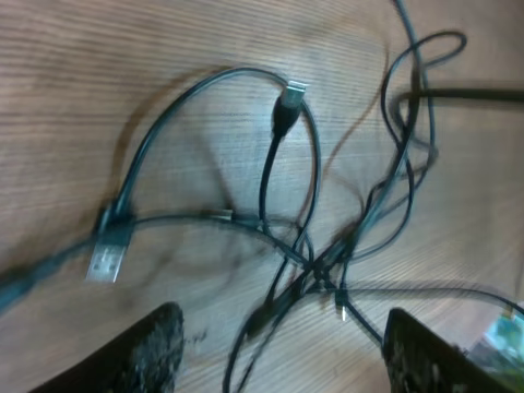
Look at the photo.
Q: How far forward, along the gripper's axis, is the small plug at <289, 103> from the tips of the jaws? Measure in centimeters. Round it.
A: Around 13 cm forward.
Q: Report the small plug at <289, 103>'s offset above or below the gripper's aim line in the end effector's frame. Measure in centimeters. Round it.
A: Move 3 cm up.
